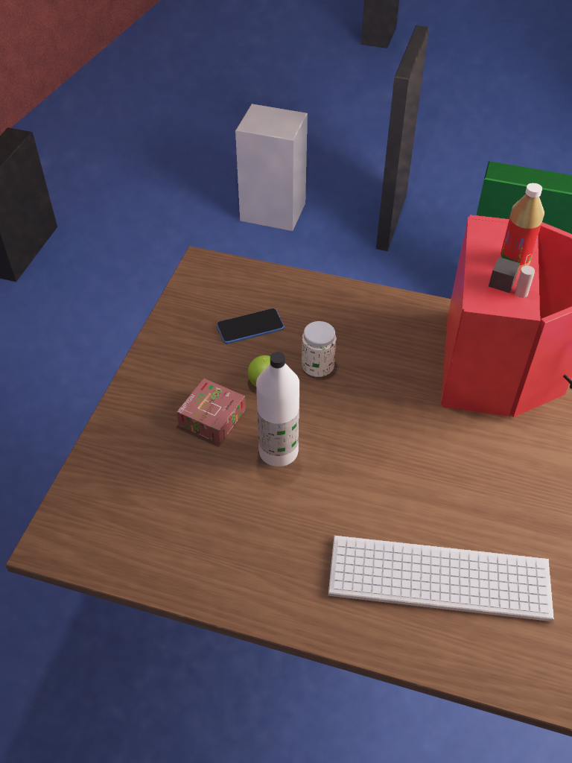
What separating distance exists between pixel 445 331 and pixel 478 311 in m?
0.401

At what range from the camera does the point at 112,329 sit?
11.003 ft

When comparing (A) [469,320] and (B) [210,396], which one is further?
(B) [210,396]

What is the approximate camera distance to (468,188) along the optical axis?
3.963m

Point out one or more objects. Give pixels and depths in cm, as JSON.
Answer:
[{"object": "keyboard", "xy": [441, 578], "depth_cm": 164.8}, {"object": "box", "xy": [211, 410], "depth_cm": 187.9}]

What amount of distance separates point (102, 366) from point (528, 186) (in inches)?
78.26

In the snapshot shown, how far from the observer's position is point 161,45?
484.8cm

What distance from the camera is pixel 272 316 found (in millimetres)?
2135

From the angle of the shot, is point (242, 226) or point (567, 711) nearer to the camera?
point (567, 711)

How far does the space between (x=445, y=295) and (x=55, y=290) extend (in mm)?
1638

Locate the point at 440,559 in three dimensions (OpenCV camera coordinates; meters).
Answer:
(0.311, 0.359, 1.678)

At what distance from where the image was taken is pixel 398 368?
2031mm

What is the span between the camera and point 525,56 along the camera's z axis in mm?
4767

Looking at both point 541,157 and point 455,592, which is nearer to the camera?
point 455,592

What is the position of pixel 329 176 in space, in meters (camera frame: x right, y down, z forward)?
(0.210, -0.986, 4.020)

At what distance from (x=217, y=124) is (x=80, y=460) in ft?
9.482

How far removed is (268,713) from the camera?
7.775 feet

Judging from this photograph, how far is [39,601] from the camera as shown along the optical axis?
2591 mm
